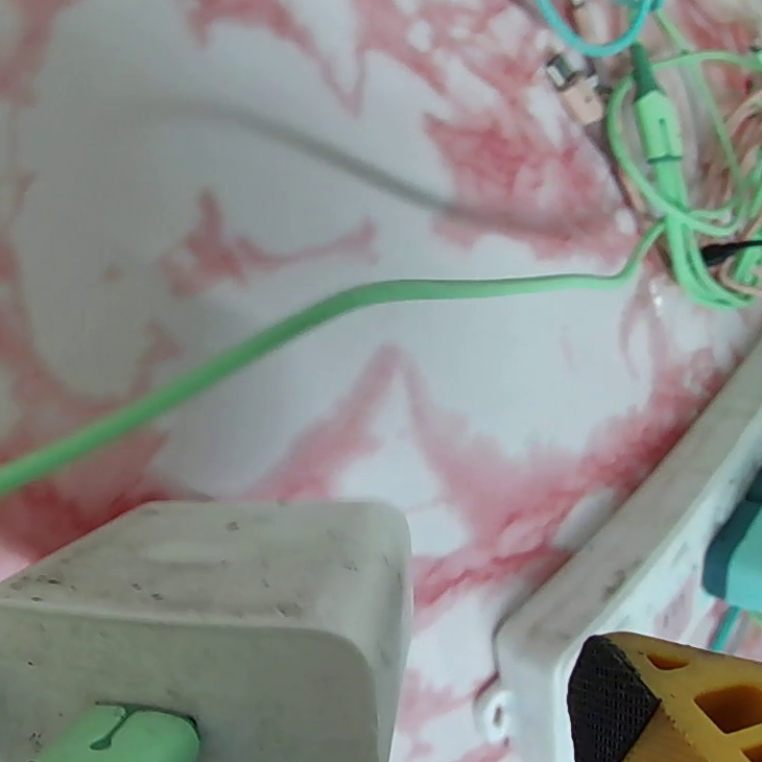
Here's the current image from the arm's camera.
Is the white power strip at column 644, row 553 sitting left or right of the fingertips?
right

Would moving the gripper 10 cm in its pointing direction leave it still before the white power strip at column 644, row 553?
Nope.

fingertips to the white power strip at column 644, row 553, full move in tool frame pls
13.1 cm to the right, 7.6 cm down and 8.4 cm forward.

